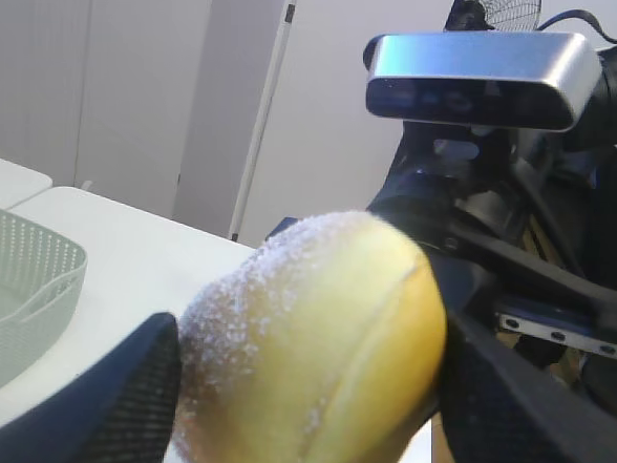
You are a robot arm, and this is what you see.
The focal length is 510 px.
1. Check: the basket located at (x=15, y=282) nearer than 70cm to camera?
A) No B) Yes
B
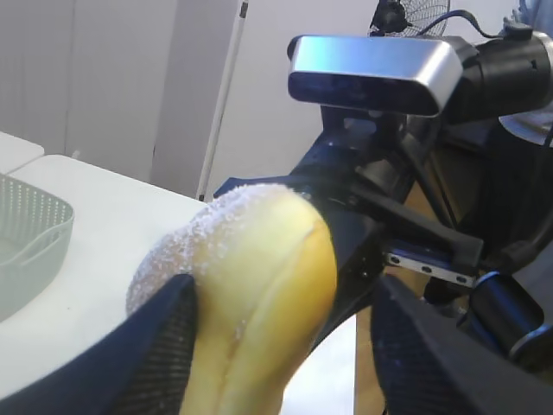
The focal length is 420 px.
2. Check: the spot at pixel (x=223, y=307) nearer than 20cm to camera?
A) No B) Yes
B
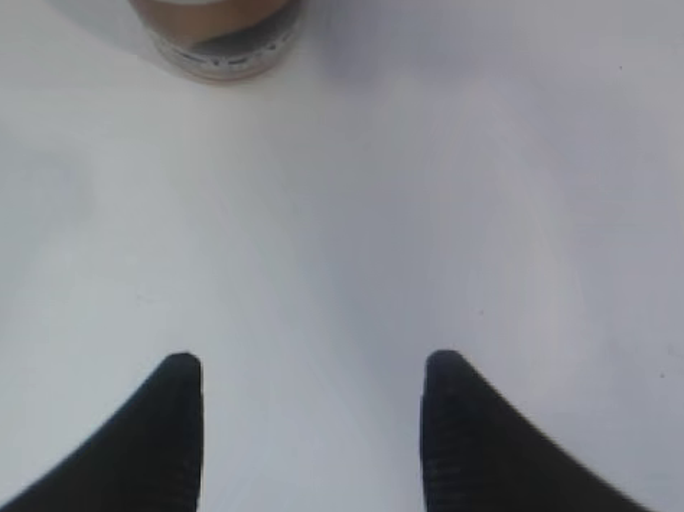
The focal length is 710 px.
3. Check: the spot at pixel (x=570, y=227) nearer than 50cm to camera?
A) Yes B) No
A
